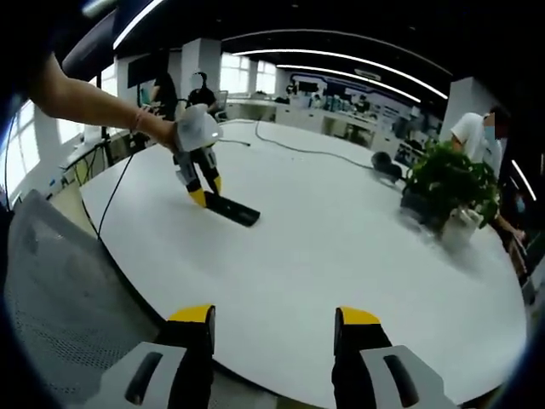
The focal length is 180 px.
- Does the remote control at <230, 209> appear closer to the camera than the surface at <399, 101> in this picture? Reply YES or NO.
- YES.
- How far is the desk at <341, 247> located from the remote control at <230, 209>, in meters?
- About 0.233 m.
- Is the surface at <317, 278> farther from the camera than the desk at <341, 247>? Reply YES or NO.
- NO.
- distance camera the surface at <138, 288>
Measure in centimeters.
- About 21.0 cm.
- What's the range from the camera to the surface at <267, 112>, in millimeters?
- About 2897 mm.
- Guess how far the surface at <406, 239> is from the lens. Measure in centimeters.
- About 35.6 cm.
